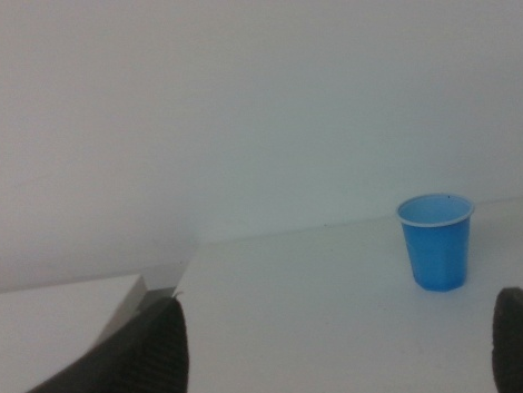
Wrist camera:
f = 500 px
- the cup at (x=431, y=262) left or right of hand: right
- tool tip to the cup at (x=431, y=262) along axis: 309 mm
